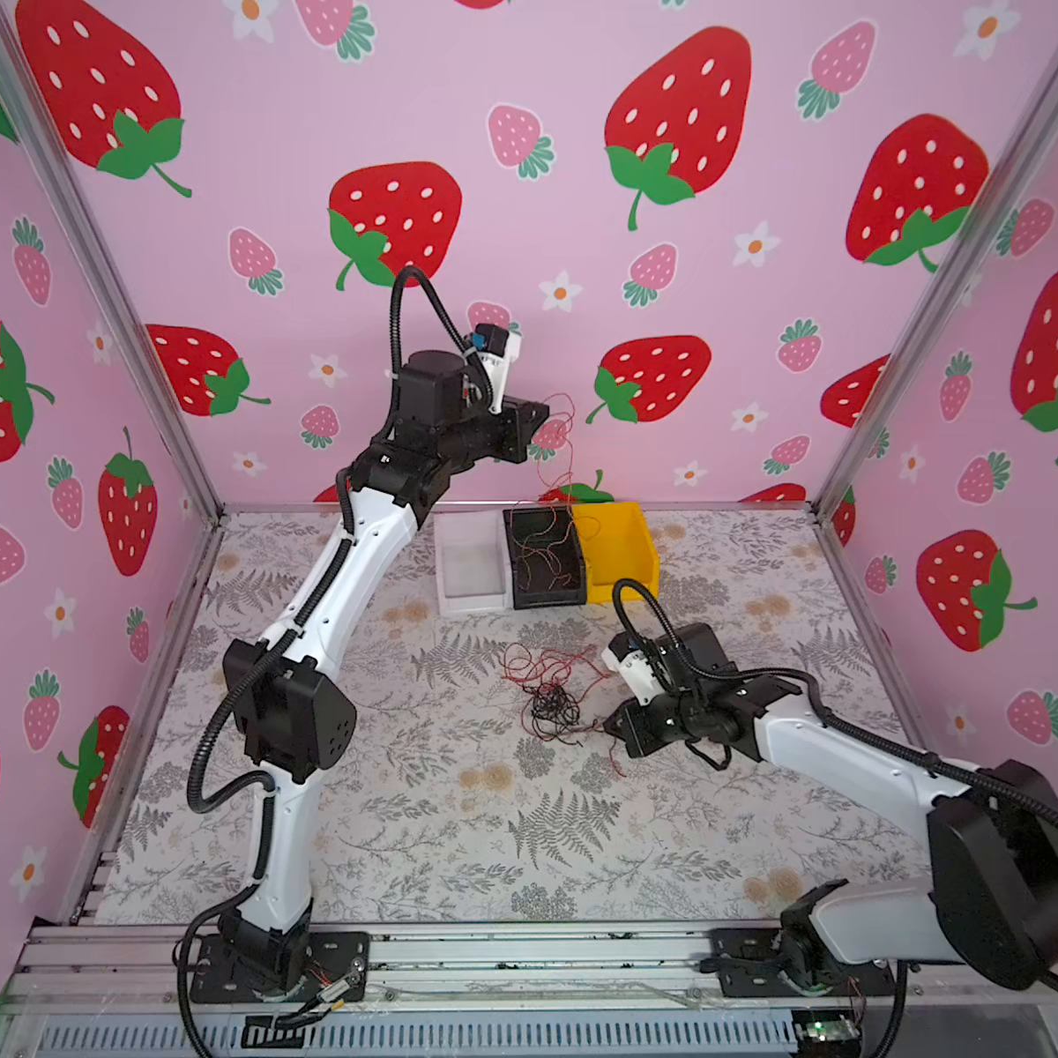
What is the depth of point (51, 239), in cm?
82.5
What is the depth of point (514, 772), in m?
0.906
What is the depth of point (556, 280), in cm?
94.3
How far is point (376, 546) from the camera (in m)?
0.587
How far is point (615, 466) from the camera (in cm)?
120.9
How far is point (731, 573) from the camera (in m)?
1.138
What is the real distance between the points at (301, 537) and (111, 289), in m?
0.477
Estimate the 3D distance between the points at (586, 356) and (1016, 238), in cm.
56.6
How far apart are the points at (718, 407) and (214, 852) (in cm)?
103.0
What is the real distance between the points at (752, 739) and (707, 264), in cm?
67.8
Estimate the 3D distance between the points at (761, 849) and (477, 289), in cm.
87.2
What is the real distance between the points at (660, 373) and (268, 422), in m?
0.669
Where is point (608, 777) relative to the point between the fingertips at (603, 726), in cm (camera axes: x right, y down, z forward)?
1.2, 7.8, 2.5
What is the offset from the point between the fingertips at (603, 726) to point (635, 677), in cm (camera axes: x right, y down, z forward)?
2.8, -7.7, -6.5
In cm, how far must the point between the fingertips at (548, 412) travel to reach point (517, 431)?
10.7
